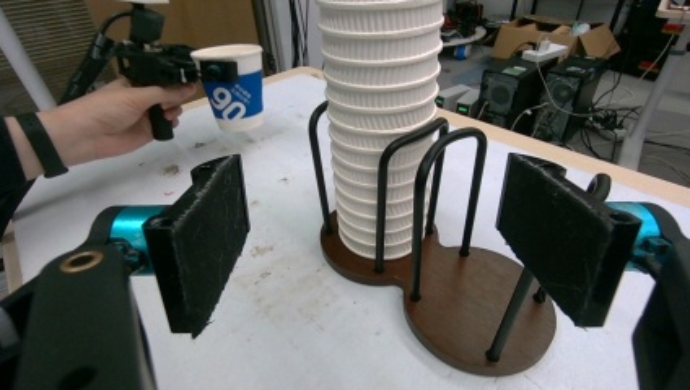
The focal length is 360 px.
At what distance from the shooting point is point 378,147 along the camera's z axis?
233 millimetres

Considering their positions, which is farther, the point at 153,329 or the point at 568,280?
the point at 153,329

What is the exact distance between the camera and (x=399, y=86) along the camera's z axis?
0.209 m

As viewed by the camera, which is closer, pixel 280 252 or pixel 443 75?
pixel 280 252

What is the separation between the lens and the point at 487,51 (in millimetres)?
2859

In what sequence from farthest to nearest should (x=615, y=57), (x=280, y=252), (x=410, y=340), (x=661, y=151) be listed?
(x=615, y=57), (x=661, y=151), (x=280, y=252), (x=410, y=340)

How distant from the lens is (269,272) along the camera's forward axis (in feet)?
1.017

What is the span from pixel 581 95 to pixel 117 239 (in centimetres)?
182.0

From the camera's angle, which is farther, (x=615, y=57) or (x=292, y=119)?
(x=615, y=57)

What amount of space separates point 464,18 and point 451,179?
3073 millimetres

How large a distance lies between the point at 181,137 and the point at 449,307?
0.455 meters

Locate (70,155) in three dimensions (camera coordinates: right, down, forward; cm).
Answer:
(-28.7, -4.1, 36.8)

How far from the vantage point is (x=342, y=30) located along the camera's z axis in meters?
0.198

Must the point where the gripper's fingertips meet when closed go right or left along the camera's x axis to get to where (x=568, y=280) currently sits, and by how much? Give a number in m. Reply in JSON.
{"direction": "right", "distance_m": 0.043}

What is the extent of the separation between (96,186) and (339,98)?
14.72 inches

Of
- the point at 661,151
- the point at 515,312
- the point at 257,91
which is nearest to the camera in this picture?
the point at 515,312

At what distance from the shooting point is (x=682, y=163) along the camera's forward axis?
1.474 m

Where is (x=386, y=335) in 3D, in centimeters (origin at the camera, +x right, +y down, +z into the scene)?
(3.0, 10.2, 25.5)

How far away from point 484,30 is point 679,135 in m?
1.658

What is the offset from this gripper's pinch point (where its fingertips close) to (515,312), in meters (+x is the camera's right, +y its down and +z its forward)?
(0.085, 0.059, 0.082)

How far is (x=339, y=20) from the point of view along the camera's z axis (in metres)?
0.197

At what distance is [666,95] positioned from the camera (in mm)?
1980

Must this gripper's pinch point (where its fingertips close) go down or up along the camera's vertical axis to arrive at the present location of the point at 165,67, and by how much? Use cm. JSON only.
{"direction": "up", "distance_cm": 13.6}

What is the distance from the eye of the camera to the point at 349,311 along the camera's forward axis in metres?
0.273

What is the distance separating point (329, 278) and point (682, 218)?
338mm

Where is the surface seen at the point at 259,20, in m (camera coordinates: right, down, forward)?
(-0.466, -0.956, 1.930)

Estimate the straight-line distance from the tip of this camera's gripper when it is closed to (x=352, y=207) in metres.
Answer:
0.162
